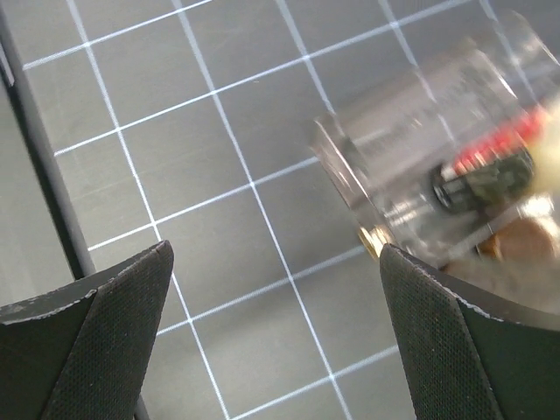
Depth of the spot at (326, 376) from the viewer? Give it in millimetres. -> approx. 336 millimetres
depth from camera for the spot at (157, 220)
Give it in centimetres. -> approx. 35.1 centimetres
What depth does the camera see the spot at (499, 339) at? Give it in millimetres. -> approx. 69 millimetres
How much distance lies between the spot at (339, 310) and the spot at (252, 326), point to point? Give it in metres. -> approx. 0.088 metres
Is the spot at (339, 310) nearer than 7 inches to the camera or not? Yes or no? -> no
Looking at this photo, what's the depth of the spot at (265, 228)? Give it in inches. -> approx. 13.9 inches
